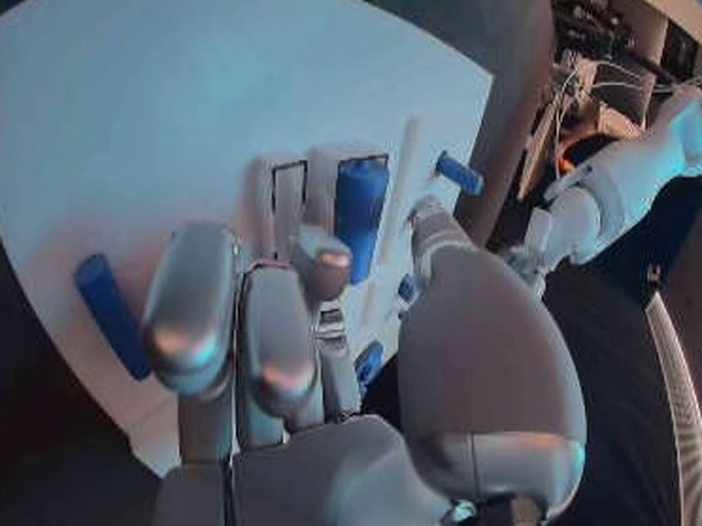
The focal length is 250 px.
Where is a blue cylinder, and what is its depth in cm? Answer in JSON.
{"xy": [359, 187], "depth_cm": 12.9}
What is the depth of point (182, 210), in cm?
9.1
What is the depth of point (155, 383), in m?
0.11
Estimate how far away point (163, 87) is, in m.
0.07
